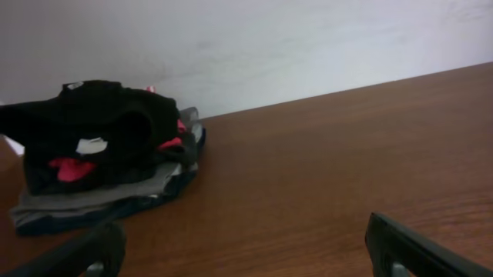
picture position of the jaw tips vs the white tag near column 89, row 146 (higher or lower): lower
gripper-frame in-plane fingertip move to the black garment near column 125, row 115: 156 mm to the left, 42 mm down
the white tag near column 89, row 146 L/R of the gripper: left
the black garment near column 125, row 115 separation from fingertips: 280 mm
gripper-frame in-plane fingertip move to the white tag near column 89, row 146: 190 mm to the left, 68 mm down
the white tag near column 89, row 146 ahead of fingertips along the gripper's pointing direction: 193 mm
